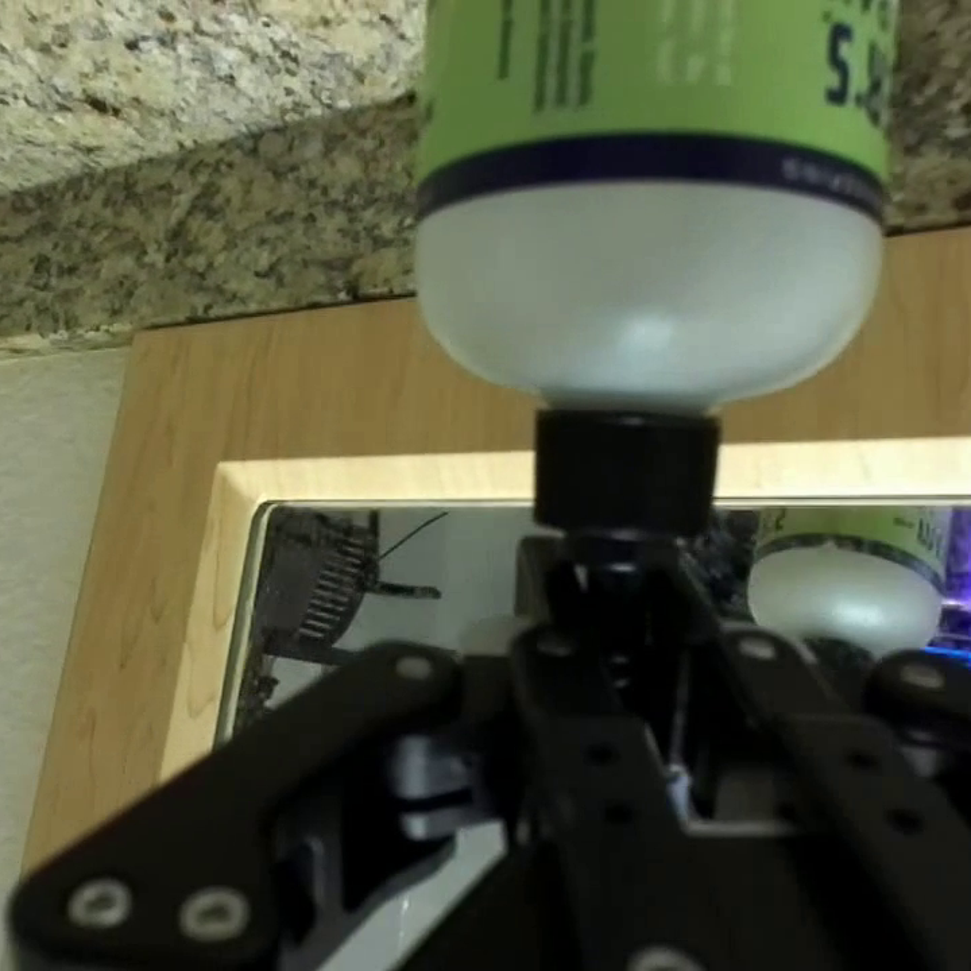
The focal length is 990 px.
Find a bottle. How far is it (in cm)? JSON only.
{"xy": [653, 146], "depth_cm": 11.6}
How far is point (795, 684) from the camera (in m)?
0.118
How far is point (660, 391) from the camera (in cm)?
13.1
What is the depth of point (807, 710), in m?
0.109
